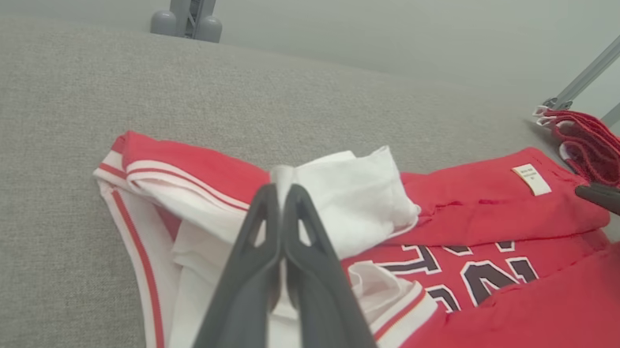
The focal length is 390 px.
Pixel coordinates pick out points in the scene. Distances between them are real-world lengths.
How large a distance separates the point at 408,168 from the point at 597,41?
0.921 m

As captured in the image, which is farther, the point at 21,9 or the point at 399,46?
the point at 399,46

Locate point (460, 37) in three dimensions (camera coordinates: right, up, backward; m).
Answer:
(0.315, 0.286, -0.818)

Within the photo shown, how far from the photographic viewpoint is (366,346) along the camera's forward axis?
0.063 meters

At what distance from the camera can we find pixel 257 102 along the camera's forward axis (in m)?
0.316

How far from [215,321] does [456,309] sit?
208 millimetres

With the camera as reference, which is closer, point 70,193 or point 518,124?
point 70,193

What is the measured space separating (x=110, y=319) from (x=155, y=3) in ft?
1.807

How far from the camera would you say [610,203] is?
34.1 cm

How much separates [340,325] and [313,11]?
2.254 feet

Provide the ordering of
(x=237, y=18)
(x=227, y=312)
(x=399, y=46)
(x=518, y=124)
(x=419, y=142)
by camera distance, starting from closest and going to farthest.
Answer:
1. (x=227, y=312)
2. (x=419, y=142)
3. (x=518, y=124)
4. (x=237, y=18)
5. (x=399, y=46)

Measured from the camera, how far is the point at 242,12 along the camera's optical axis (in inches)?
25.34

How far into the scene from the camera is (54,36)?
0.948 ft

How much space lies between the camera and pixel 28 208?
0.594 ft

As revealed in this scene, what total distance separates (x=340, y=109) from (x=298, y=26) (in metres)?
0.398

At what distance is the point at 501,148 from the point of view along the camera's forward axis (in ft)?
1.377

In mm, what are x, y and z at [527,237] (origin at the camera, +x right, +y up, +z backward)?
(171, -50, -310)

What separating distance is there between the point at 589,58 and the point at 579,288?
0.932 meters

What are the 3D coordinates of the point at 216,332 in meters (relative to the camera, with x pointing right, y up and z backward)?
(-0.015, -0.026, -0.064)

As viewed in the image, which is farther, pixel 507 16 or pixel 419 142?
pixel 507 16

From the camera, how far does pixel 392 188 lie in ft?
0.618

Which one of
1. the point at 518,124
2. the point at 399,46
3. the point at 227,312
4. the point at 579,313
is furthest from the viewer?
the point at 399,46

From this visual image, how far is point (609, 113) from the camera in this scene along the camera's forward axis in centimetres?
98.6
